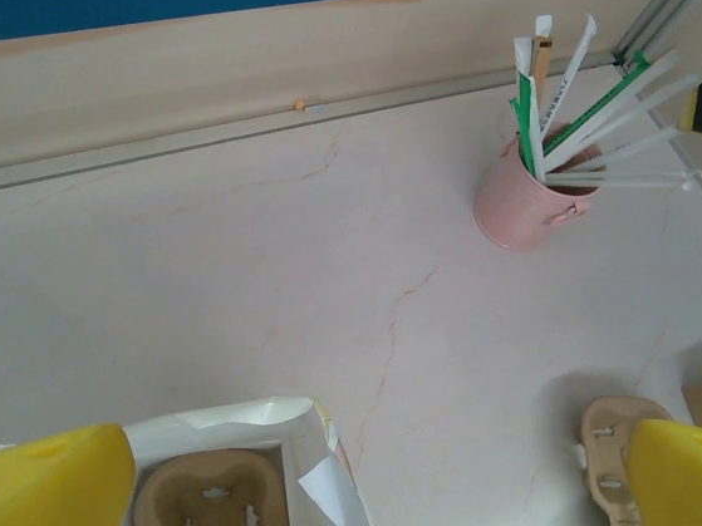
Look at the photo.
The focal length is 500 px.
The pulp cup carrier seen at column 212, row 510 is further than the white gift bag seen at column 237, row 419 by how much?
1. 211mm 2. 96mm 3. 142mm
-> 1
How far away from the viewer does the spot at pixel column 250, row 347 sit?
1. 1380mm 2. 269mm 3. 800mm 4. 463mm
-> 4
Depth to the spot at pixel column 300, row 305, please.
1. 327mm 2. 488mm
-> 2
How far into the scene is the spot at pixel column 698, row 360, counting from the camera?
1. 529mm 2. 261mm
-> 1
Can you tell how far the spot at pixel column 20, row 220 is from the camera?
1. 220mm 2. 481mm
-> 2
